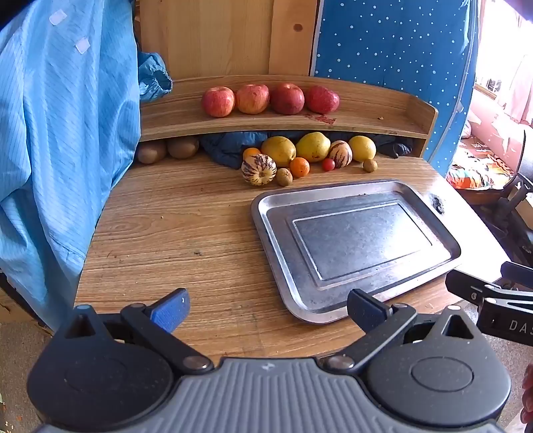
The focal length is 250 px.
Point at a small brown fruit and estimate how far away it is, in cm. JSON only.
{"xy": [369, 164], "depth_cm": 43.0}
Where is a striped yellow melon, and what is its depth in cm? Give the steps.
Location: (258, 167)
Opposite edges: (242, 173), (276, 166)
Apparent span = sqrt((276 - 242)^2 + (173 - 166)^2) = 35 px
Actual span: about 5.2 cm
Distance = focal length * actual span / apparent span = 250 * 5.2 / 35 = 37.1 cm
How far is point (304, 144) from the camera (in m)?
0.414
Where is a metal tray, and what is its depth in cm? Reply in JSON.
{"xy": [330, 239], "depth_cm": 31.5}
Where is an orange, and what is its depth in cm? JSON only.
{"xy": [298, 166], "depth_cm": 39.2}
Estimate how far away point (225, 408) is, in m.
0.044
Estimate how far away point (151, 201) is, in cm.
34.5
